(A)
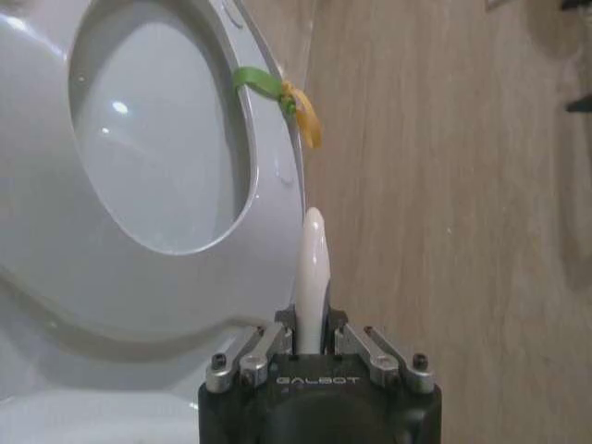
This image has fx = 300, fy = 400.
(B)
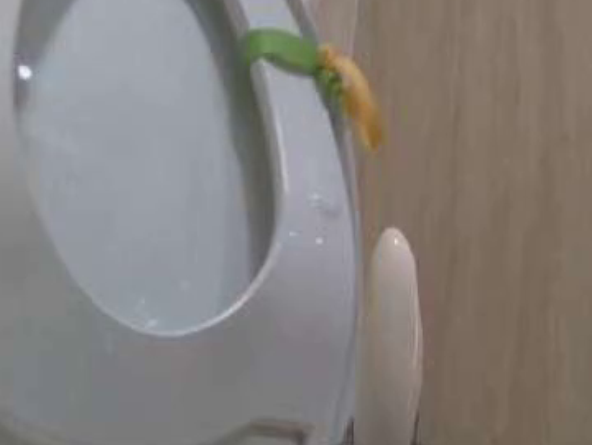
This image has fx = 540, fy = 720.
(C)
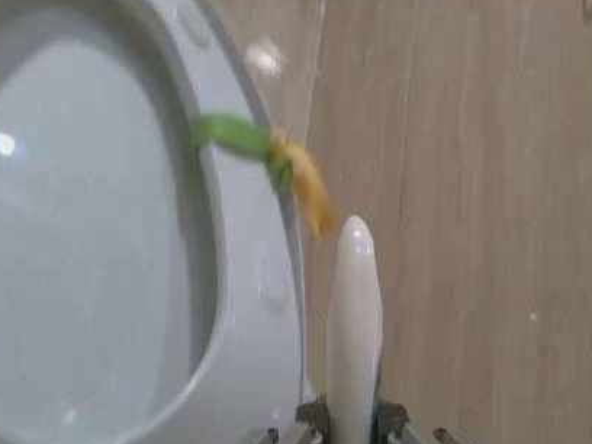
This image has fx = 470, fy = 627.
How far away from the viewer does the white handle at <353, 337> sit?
6.9 inches

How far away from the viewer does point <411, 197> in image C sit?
30.3 inches

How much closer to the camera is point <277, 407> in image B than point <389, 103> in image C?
17.2 inches

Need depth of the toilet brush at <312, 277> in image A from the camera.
7.0 inches

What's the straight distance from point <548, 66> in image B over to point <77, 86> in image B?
23.4 inches

